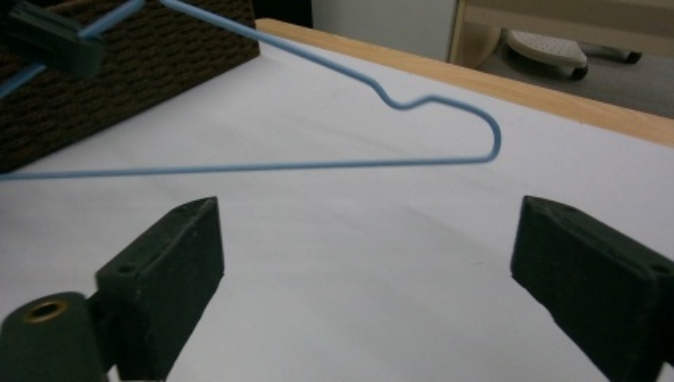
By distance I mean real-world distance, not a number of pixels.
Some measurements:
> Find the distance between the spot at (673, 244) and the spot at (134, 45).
It comes to 51.9 cm.
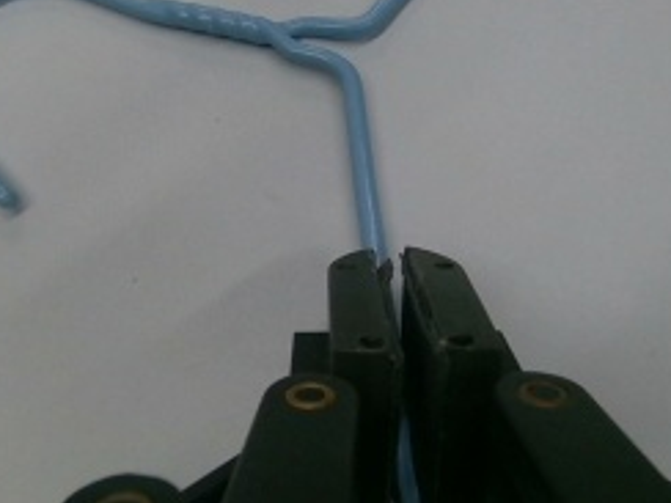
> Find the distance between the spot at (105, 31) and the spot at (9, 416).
It comes to 8.9 cm.
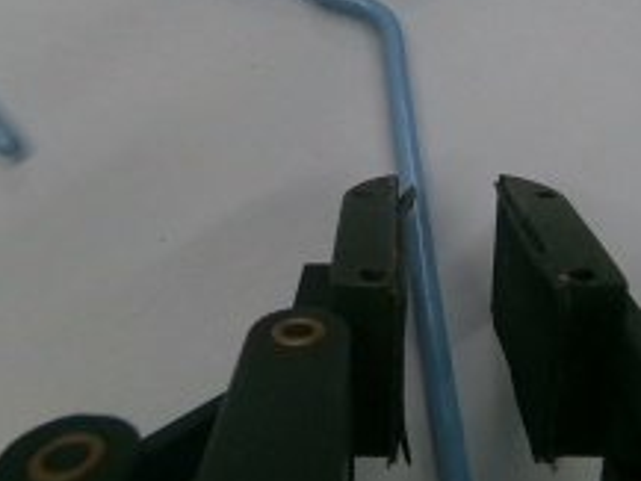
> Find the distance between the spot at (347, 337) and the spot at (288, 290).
It comes to 4.7 cm.
